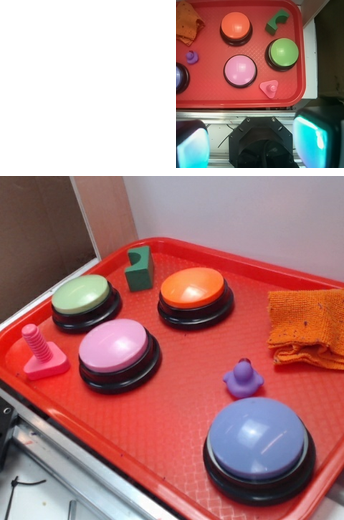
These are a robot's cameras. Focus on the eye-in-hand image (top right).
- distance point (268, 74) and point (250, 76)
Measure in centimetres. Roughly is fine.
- 6 centimetres.
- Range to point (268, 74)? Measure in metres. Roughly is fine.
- 0.30 metres.
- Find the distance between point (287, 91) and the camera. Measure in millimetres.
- 308 millimetres.
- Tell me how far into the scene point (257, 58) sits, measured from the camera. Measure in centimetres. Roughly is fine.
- 30 centimetres.
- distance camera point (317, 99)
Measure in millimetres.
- 334 millimetres.
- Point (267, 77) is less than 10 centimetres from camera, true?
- No.
